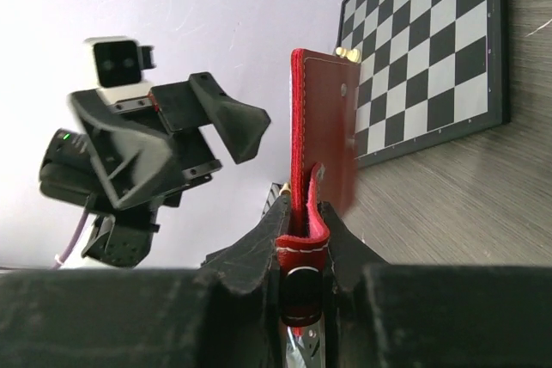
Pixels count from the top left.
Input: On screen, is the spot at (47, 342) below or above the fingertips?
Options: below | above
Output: below
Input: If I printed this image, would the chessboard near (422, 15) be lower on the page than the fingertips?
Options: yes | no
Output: no
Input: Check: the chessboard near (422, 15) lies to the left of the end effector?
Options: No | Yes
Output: No
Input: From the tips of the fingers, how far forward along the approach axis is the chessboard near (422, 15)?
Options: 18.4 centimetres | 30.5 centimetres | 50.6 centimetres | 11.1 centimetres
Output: 30.5 centimetres
